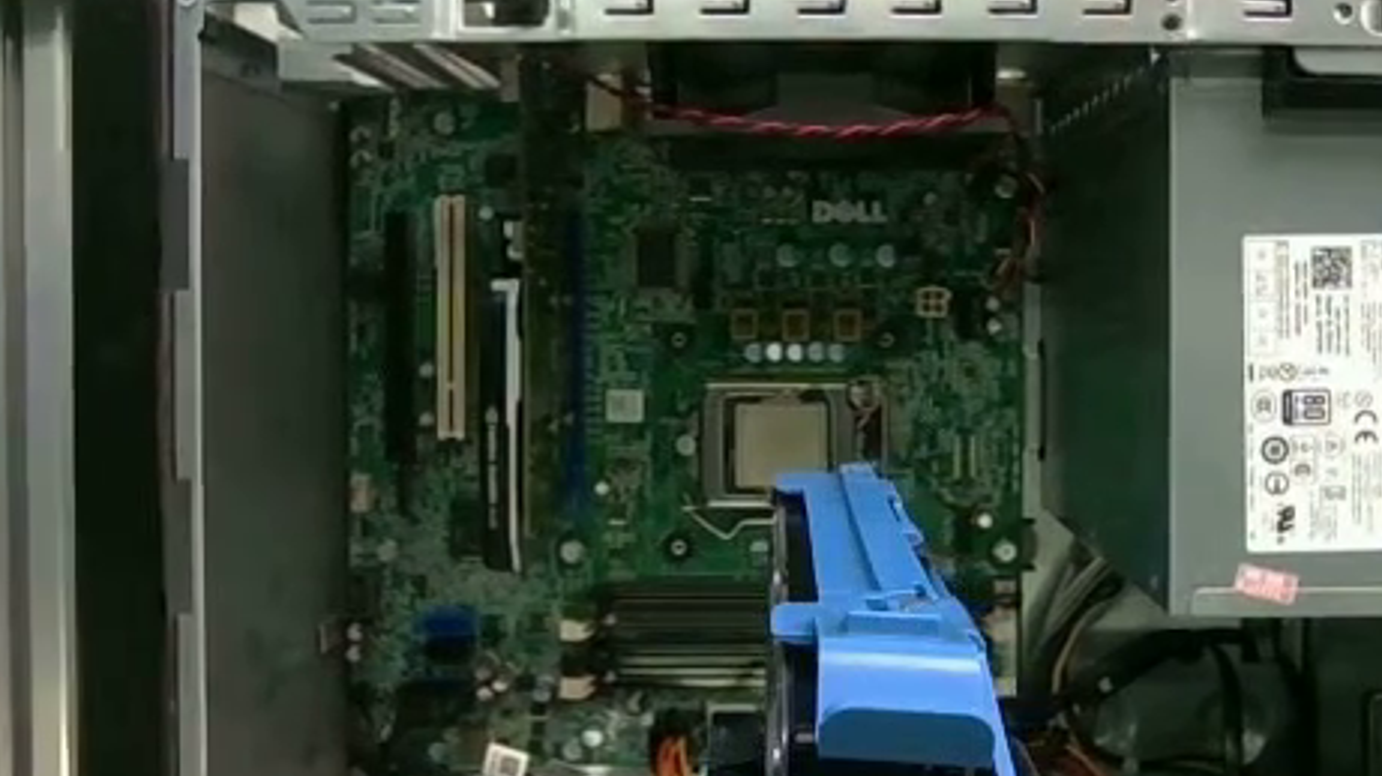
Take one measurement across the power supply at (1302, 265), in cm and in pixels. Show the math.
Actual size ≈ 13.1 cm
Edge pixels: (1300, 75), (1306, 614)
Size in the image = √((1306 - 1300)² + (614 - 75)²) = 539 px
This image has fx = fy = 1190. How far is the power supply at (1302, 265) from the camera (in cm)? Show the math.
Depth = focal length × actual size / size in the image = 1190 × 13.1 / 539 = 28.9 cm
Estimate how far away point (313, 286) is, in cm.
40.3
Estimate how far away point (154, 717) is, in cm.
27.2
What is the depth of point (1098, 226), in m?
0.358
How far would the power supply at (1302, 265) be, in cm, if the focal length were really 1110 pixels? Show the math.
Depth = focal length × actual size / size in the image = 1110 × 13.1 / 539 = 27.0 cm
